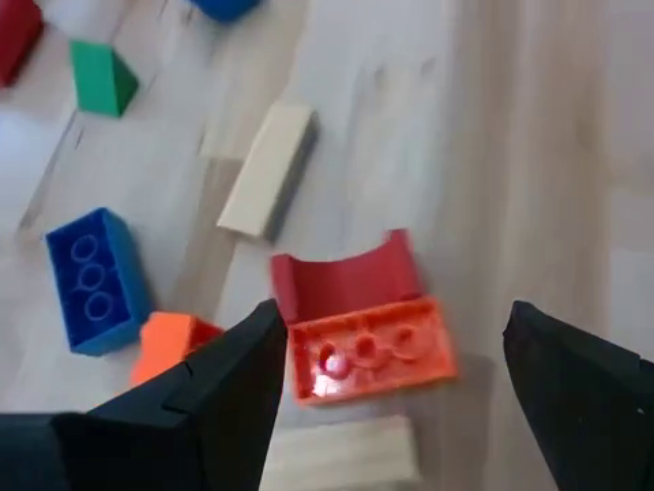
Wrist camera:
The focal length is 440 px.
Compared with the surface at (282, 325), the orange studded brick located at (369, 349) is farther from the lens by 8 centimetres.
The image puts the blue brick located at (91, 277) at a depth of 22 centimetres.
Checking the red curved block located at (345, 278) against the surface at (181, 243), the farther from the camera turns out to be the surface at (181, 243).
The distance from the camera to the surface at (128, 167) is 26 centimetres.
The surface at (190, 173) sits deeper in the scene than the surface at (423, 411), by 7 centimetres.
The distance from the orange studded brick located at (369, 349) to the red curved block located at (345, 278) is 4 centimetres.
Measured from the camera, the surface at (192, 463) is 6 centimetres away.
